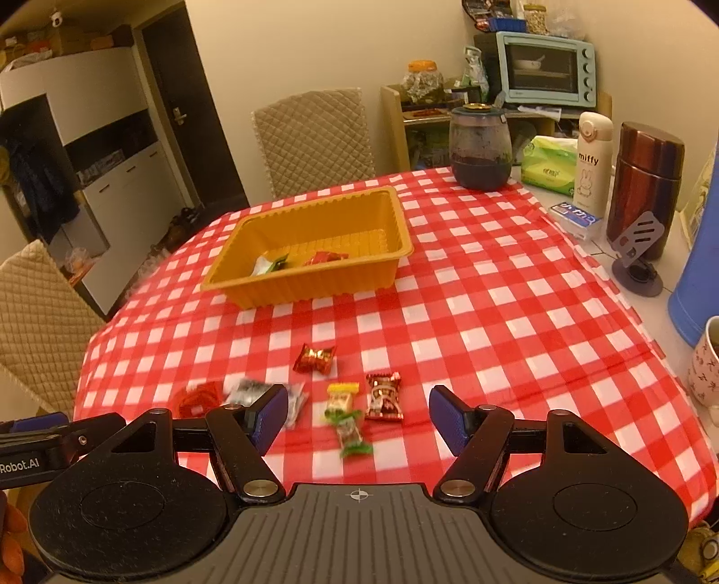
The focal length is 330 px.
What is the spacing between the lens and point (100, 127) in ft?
5.578

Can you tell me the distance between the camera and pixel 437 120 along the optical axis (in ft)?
3.226

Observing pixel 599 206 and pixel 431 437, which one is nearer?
pixel 431 437

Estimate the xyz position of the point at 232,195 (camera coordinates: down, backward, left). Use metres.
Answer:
(-1.169, -3.103, 1.282)

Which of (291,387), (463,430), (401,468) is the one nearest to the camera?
(463,430)

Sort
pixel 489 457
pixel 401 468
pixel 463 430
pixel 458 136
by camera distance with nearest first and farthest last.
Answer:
pixel 489 457 → pixel 463 430 → pixel 401 468 → pixel 458 136

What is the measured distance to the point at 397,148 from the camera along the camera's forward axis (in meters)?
1.185

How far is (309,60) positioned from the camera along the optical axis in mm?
1121

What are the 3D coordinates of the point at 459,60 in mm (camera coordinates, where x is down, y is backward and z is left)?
(-1087, -1112, -435)

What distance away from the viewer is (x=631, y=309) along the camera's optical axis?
315 mm

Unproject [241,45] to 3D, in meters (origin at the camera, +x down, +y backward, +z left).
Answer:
(-1.145, -1.044, 0.504)

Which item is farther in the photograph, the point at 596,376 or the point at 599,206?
the point at 599,206

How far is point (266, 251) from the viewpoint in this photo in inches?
22.51

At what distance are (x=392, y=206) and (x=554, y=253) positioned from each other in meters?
0.247

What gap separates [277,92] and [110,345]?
4.123 feet

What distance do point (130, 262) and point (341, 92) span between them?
2030mm

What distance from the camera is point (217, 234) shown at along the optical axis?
0.685 meters

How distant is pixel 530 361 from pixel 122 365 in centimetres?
55.6

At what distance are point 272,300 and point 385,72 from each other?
1253mm

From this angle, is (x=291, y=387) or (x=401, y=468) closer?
(x=401, y=468)

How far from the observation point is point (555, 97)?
0.953m

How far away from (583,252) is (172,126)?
348.8 cm

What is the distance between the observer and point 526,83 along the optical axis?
36.97 inches
